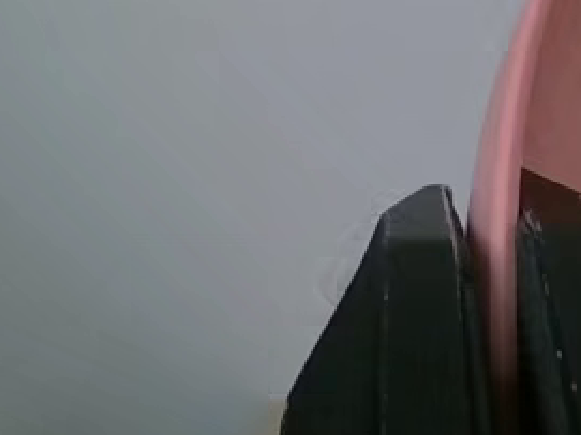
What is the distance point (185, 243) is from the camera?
3.047 ft

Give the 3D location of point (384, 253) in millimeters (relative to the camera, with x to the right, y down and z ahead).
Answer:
(9, 3, 76)

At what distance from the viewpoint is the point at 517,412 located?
0.071m

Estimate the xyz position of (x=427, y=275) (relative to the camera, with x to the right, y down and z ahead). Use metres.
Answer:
(0.012, 0.005, 0.073)

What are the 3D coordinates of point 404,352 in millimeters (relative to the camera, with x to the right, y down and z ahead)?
(9, 10, 67)

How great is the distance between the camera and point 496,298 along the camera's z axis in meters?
0.075

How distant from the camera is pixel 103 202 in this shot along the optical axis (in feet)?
3.158

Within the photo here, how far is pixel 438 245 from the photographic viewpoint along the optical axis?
0.248 feet

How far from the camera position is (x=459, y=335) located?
67mm

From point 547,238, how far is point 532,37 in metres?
0.026

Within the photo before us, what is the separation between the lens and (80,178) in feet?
3.158

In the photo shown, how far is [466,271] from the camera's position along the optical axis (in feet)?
0.243

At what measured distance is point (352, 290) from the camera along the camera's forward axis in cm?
7.6
